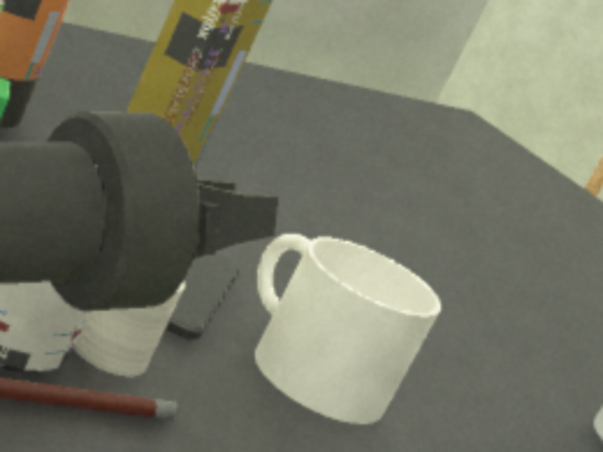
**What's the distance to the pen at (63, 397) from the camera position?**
74.9cm.

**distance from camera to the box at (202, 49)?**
104.7cm.

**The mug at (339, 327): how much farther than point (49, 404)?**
11.9cm.

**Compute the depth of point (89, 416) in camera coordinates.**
75.9cm.

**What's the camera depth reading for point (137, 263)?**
57.9cm.

